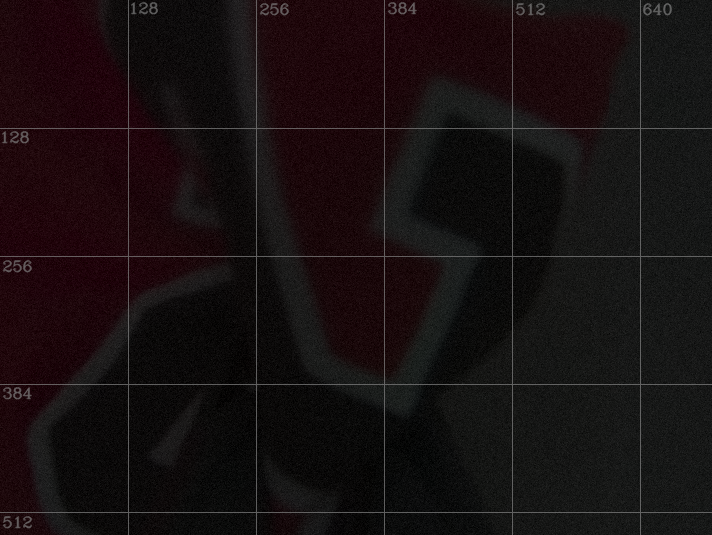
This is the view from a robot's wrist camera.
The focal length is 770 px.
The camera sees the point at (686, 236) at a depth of 27.3 inches.
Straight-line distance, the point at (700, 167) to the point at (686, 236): 2.5 inches.
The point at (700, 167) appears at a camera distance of 27.6 inches.
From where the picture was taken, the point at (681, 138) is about 27.3 inches away.
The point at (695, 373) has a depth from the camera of 27.4 inches.
